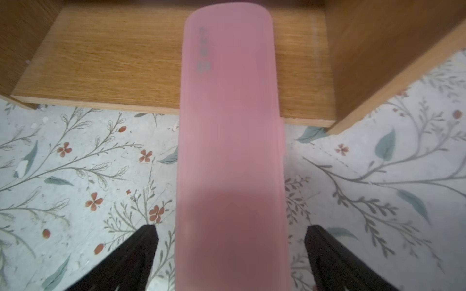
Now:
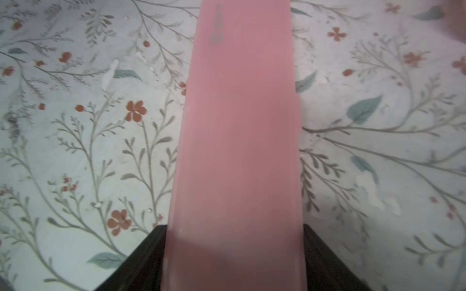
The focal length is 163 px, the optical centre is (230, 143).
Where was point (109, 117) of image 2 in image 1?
out of view
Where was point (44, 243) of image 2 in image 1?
out of view
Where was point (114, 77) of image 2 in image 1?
out of view
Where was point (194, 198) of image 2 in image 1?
out of view
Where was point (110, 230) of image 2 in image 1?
out of view
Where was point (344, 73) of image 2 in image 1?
[94, 253]
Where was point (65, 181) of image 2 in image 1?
out of view
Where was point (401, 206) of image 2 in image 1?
out of view
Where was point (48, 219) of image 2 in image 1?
out of view
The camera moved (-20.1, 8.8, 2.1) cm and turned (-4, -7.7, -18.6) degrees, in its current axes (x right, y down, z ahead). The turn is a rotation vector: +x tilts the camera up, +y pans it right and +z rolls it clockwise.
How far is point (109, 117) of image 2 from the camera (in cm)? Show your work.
In image 1: out of view, so can't triangulate
Depth ≈ 13.6 cm
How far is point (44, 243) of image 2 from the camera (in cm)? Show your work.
In image 1: out of view, so can't triangulate
Depth ≈ 11.2 cm
